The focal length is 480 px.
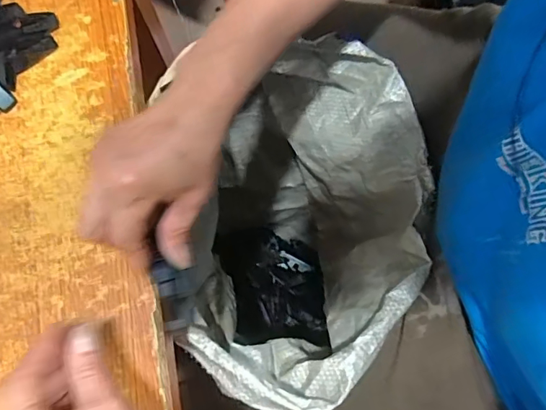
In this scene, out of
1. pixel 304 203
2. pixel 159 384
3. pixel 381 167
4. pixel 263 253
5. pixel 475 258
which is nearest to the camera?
pixel 159 384

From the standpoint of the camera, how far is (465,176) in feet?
1.296

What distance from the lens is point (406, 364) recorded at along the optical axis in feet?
1.480

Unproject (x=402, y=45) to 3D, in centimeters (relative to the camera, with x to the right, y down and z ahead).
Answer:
(13.8, -17.0, 50.9)

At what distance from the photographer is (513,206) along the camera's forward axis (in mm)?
332

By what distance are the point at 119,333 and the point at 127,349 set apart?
0.013m

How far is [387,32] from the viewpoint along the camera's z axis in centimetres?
51.4

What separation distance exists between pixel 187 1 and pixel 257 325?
826 millimetres

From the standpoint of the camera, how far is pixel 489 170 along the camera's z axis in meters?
0.357

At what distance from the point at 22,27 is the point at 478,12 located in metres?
0.438

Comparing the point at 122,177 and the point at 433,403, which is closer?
the point at 122,177

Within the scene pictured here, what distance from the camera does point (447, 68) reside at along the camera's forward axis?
1.632 ft

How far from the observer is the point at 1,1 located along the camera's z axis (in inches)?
16.04

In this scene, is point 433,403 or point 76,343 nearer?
point 76,343

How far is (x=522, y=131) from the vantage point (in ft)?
0.991

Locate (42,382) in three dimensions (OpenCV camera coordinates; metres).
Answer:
(-0.141, 0.108, 0.291)

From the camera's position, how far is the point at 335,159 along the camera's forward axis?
534mm

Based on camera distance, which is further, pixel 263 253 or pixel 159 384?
pixel 263 253

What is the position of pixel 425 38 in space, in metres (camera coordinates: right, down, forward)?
(0.161, -0.176, 0.504)

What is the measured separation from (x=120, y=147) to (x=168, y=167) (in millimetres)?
31

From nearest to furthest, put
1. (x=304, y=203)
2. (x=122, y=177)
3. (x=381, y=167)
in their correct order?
(x=122, y=177)
(x=381, y=167)
(x=304, y=203)

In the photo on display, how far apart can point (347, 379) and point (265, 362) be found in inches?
3.57

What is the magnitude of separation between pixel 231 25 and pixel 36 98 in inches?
7.43
